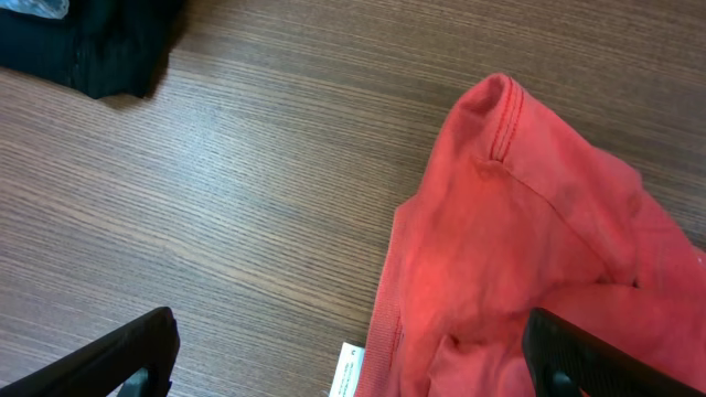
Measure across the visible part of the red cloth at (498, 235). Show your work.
True size: about 15.4 cm
Endpoints: (392, 235), (684, 235)
Size in the image = 684 - 392 = 292 px
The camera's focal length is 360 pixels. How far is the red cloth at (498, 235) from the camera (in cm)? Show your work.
Depth = focal length * true size / size in the image = 360 * 15.4 / 292 = 19.0 cm
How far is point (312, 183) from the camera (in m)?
0.219
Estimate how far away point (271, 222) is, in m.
0.218
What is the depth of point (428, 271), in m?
0.193
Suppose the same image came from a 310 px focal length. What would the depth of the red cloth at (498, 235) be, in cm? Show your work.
Depth = focal length * true size / size in the image = 310 * 15.4 / 292 = 16.3 cm
